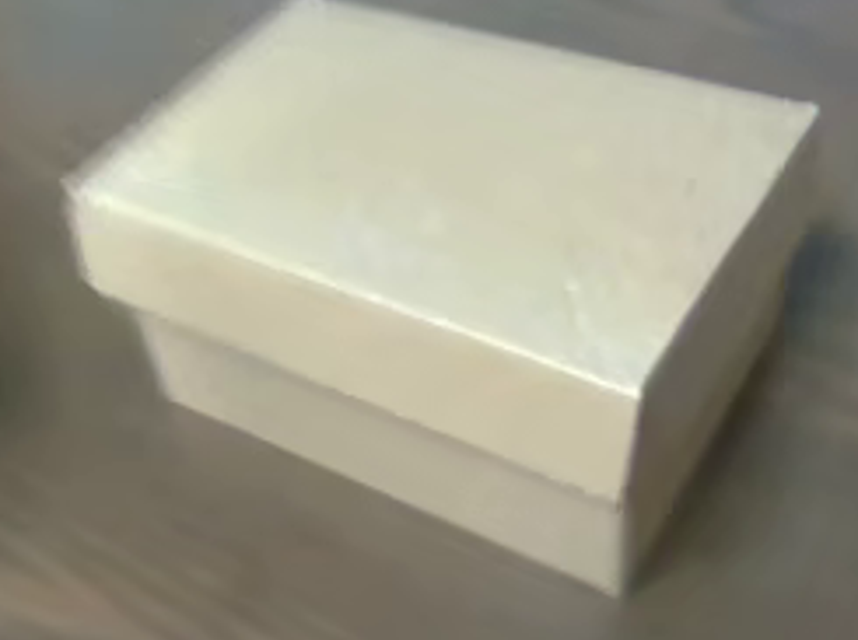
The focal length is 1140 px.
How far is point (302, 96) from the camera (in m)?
0.382
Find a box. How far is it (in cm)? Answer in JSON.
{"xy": [443, 229], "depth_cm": 32.9}
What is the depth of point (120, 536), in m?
0.413
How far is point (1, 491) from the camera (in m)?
0.435
